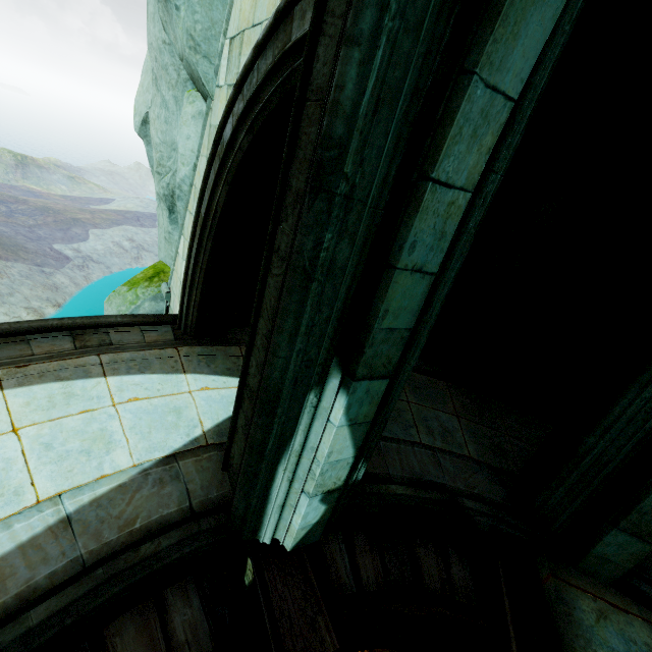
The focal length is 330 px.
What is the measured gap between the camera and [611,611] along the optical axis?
10.8ft

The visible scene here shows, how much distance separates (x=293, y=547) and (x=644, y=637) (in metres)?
3.52

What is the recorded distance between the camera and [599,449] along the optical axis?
331 centimetres

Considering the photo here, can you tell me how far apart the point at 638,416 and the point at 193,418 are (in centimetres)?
463

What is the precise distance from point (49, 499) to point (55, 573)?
63 centimetres

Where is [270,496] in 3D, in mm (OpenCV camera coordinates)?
(-462, 1421, 2715)

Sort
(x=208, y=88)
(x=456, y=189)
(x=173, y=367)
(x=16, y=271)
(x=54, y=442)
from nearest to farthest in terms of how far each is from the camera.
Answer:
1. (x=456, y=189)
2. (x=54, y=442)
3. (x=208, y=88)
4. (x=173, y=367)
5. (x=16, y=271)

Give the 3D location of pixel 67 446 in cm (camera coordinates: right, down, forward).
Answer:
(-252, 118, 318)

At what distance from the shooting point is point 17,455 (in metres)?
2.97

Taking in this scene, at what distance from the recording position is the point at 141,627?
2.60 m

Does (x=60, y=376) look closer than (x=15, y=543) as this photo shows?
No

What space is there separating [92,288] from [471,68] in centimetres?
4322

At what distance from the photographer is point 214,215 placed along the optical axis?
4141 mm

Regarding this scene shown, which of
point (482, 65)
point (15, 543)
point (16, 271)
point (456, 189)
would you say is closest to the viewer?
point (482, 65)

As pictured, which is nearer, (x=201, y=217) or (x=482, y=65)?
(x=482, y=65)

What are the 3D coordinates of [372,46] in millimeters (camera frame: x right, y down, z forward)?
(201, -1216, 1417)

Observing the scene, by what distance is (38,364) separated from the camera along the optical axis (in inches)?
157

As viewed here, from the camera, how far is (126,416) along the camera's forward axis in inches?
145

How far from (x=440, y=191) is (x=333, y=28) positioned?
41.1 inches

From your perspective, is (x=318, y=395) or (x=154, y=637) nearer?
(x=318, y=395)

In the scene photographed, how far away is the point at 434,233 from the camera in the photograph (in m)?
1.79

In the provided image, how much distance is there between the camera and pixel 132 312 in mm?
7039

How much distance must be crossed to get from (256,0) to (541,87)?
2553mm
